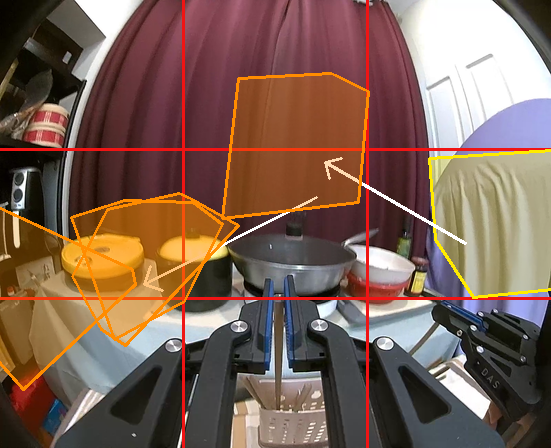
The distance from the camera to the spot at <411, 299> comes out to 56.5 centimeters.
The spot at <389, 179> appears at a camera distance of 89.0 centimeters.
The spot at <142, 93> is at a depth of 68.5 centimeters.
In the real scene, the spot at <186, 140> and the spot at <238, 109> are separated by 26.2 centimeters, point to point.
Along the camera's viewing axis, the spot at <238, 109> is 78.7 centimeters out.
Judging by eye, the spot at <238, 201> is 87.0 centimeters from the camera.
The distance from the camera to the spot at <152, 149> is 73.2 centimeters.
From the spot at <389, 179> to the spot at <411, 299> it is 57.9 centimeters.
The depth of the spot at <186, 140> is 77.6 centimeters.
